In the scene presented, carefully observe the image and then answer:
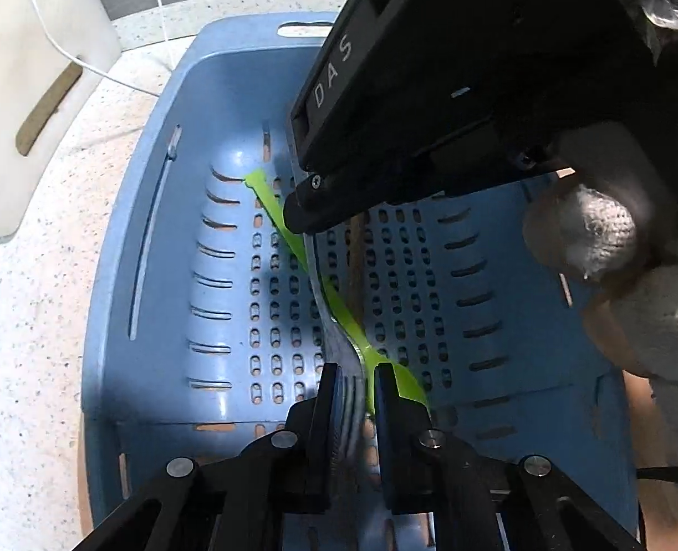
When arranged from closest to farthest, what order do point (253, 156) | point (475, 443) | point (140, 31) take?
1. point (475, 443)
2. point (253, 156)
3. point (140, 31)

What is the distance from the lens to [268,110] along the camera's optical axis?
19.3cm

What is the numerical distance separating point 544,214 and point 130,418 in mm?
136

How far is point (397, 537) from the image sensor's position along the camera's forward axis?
12.2 cm

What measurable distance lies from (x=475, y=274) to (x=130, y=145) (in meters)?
0.271

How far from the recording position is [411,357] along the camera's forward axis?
0.163 meters

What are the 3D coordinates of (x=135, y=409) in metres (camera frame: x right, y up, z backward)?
(-0.070, -0.045, -0.095)

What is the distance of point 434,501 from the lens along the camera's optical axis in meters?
0.063

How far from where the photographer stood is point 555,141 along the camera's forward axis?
0.061 meters

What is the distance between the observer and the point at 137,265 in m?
0.110

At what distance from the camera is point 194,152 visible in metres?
0.164

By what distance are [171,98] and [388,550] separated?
236mm

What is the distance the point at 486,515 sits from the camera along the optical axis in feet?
0.163

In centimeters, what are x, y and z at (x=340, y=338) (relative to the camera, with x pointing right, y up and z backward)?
(0.0, -3.0, -15.9)

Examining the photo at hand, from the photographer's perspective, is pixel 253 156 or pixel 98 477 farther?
pixel 253 156

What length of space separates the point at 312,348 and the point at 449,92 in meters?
0.129

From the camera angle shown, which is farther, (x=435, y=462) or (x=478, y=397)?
(x=478, y=397)

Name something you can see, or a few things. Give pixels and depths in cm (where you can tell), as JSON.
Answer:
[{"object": "speckled table", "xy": [32, 305]}, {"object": "fork", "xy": [347, 411]}, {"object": "basket", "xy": [143, 228], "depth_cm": 11.5}]
